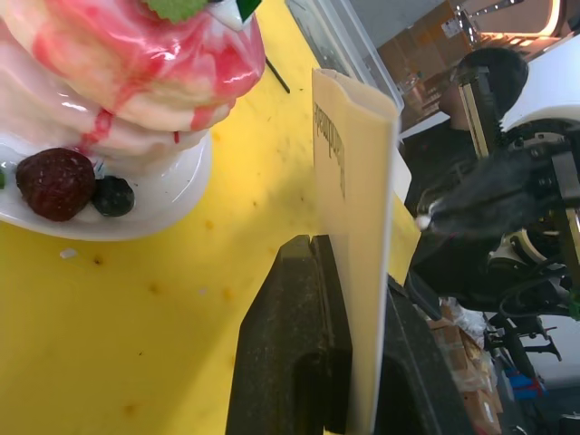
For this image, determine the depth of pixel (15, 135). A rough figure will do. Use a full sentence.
From where the picture was taken, pixel (15, 135) is about 10 cm away.

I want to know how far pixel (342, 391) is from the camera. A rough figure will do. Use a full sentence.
From the lens, pixel (342, 391) is about 6 cm away.

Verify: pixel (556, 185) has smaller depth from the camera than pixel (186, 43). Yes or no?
No.

